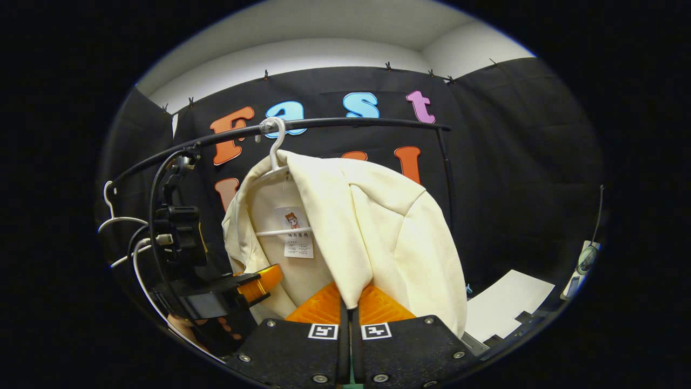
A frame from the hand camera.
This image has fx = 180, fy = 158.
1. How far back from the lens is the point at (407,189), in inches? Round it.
Looks like 7 inches.
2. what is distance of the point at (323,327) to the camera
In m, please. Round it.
It's roughly 0.07 meters from the lens.
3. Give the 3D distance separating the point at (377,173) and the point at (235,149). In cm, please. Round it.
roughly 82 centimeters
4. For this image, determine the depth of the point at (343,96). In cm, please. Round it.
Its depth is about 79 centimeters.
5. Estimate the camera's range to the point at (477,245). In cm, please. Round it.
Roughly 99 centimeters from the viewpoint.
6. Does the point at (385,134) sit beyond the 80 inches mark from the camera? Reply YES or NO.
NO
